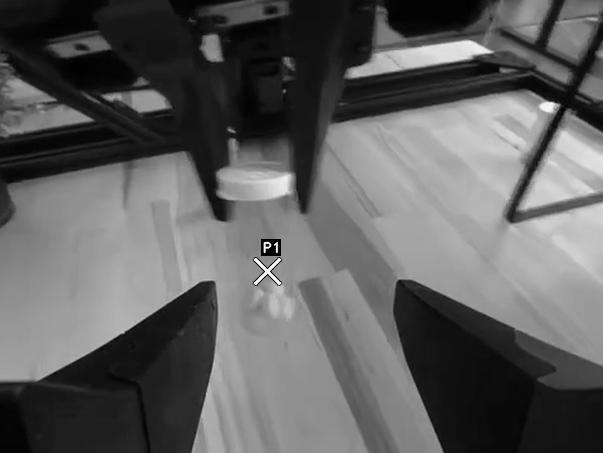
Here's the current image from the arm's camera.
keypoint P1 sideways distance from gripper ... Left by 0.013 meters.
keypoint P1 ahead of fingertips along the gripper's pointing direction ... 0.035 meters.
